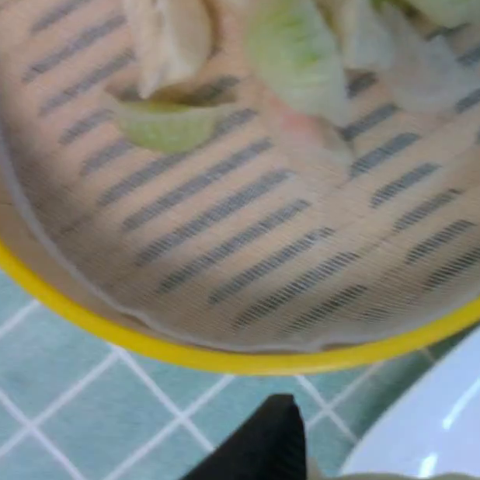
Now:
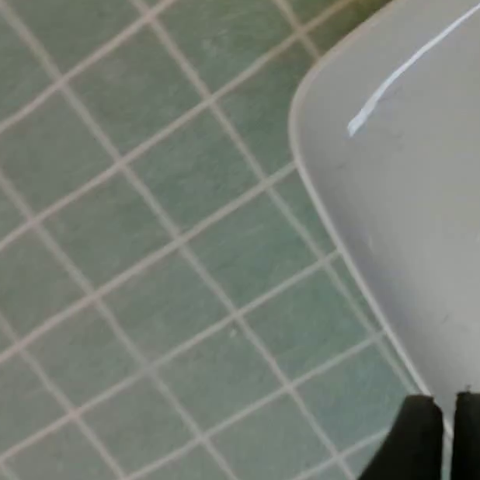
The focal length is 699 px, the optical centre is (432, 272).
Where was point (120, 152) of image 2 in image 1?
out of view
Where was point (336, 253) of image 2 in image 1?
out of view
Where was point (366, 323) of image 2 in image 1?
out of view
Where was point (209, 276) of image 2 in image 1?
out of view
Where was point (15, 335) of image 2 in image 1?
out of view
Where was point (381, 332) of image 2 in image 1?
out of view
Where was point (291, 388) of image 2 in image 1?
out of view
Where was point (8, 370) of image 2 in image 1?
out of view
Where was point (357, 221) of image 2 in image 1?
out of view
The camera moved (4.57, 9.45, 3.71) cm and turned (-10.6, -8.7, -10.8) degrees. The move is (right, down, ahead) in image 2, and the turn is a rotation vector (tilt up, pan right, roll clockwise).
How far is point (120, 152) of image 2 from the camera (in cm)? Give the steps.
In image 1: out of view, so can't triangulate
Depth by eye ~ 28.9 cm
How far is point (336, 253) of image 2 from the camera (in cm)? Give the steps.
In image 1: out of view, so can't triangulate
Depth by eye ~ 29.1 cm
